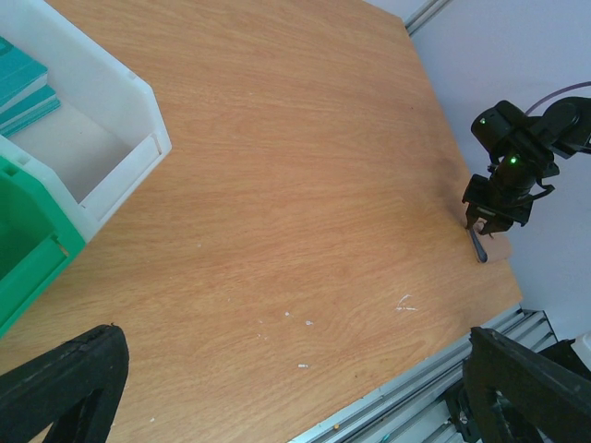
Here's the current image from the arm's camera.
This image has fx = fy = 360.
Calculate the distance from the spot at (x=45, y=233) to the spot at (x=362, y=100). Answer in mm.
527 mm
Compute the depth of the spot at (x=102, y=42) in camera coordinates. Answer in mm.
375 mm
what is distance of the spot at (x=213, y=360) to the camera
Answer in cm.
32.4 cm
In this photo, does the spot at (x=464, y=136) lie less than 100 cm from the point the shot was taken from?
Yes
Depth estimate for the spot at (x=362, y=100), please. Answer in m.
0.629 m
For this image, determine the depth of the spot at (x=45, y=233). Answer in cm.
24.9 cm
